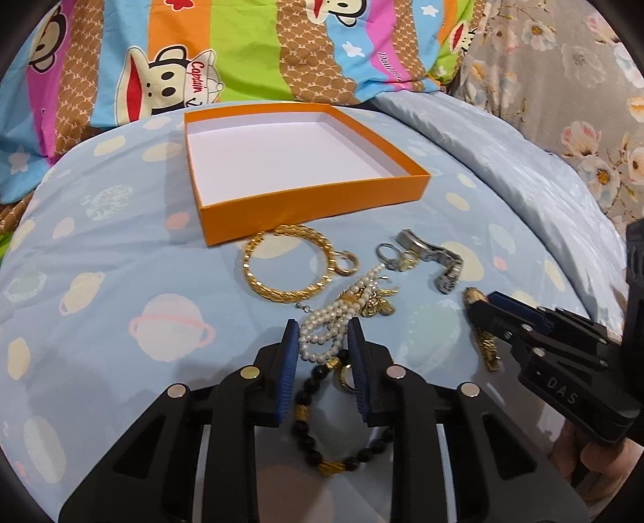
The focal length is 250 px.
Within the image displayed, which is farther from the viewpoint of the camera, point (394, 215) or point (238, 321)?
point (394, 215)

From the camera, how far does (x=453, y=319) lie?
152 mm

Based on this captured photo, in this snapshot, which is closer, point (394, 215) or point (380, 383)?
point (380, 383)

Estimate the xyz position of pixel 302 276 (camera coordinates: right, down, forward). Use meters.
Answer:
(-0.012, 0.010, 0.152)

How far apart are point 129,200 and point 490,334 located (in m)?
0.308

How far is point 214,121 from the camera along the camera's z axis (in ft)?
0.831

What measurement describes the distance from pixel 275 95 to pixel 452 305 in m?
0.463

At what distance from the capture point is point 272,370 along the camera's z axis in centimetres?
8.0

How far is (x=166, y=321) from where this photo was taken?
115mm

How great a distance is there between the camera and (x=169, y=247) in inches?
5.71

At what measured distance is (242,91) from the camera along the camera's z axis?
37.9 centimetres

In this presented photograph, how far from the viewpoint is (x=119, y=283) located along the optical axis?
0.392 ft

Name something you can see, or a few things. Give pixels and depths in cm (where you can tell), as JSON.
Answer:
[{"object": "blue bedspread", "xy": [120, 250], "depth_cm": 13.3}, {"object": "black bead bracelet", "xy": [318, 439]}, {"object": "gold watch", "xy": [484, 346], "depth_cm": 13.7}, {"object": "gold bangle", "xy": [287, 264]}, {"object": "pearl necklace", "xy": [327, 328]}, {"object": "orange box", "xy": [314, 209], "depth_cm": 17.4}]

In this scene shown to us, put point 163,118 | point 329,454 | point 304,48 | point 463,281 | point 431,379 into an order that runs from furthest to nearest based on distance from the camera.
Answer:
point 304,48 → point 163,118 → point 463,281 → point 431,379 → point 329,454

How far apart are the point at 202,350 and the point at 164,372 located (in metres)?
0.025

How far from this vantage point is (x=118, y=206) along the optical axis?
156 millimetres

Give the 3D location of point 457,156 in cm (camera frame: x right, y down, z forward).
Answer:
(24.0, -18.5, 36.1)

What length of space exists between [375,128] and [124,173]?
36.8 cm
